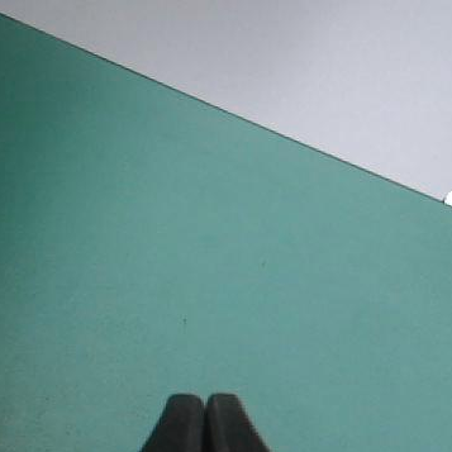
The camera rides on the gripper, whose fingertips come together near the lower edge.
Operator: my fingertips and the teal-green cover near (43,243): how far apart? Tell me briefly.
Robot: The teal-green cover near (43,243) lies roughly 0.399m from the fingertips.
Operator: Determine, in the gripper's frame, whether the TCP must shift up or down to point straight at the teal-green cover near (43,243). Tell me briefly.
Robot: Go down.
